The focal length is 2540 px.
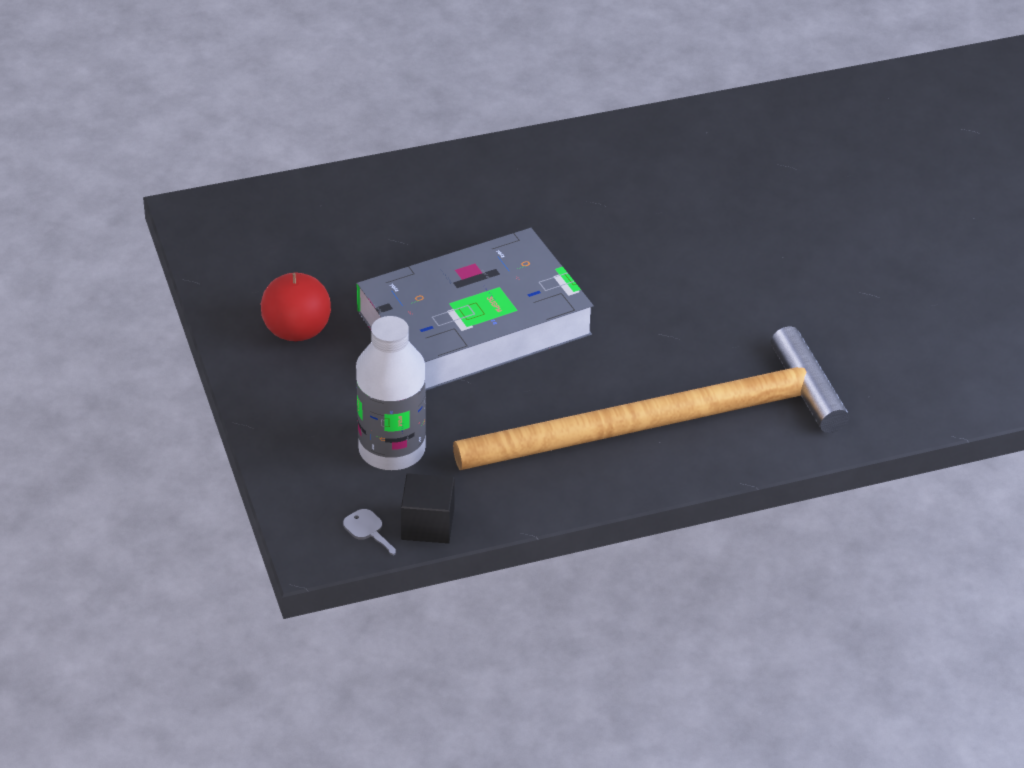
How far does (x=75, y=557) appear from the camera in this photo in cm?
317.2

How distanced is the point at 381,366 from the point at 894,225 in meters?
0.575

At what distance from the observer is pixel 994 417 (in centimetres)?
219.1

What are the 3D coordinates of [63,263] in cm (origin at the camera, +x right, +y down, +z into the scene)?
(-63.0, -16.9, 357.6)

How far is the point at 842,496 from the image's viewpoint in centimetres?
327.6

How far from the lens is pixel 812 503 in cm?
326.5

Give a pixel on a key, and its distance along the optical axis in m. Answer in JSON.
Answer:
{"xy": [366, 527], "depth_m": 2.078}

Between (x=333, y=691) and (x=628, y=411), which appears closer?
(x=628, y=411)

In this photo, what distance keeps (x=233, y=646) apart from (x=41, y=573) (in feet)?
0.891

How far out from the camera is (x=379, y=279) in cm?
225.3

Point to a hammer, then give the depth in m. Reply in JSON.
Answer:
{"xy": [671, 409], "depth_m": 2.159}

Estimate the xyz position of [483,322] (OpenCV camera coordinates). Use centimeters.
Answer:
(-2.5, -5.4, 221.5)

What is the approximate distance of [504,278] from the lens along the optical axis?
7.407ft

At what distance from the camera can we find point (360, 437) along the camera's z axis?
6.978 feet

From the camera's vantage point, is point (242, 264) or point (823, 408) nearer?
point (823, 408)

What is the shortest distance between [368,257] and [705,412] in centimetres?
36.4

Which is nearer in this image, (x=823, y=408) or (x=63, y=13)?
(x=823, y=408)

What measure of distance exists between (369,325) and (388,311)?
4.2 centimetres

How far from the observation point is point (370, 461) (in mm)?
2131
